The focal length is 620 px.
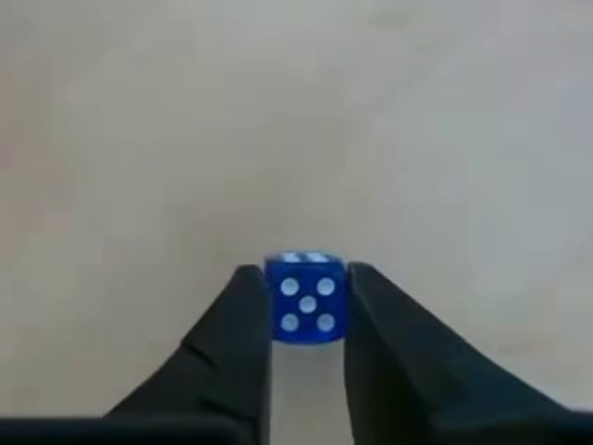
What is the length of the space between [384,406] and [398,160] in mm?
70

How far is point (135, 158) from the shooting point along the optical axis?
12.7cm

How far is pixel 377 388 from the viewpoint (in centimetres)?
7.9

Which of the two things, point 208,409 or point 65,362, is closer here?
point 208,409

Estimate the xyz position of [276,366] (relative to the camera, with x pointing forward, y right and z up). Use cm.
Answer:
(12.9, -0.5, -3.0)

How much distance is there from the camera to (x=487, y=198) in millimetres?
138

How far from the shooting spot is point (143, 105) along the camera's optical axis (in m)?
0.128

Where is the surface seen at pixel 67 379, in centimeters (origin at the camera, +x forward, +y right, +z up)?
(12.3, -4.7, -3.2)

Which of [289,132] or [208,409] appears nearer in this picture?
[208,409]

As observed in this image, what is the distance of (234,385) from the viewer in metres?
0.066

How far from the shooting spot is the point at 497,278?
13.8 cm

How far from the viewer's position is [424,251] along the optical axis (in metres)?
0.136

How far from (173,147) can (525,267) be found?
80 mm

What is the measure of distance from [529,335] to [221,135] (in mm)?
78

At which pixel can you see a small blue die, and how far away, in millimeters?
(305,301), 110 millimeters

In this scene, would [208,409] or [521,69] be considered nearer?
[208,409]

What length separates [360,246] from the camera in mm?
134

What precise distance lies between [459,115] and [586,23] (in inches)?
1.44
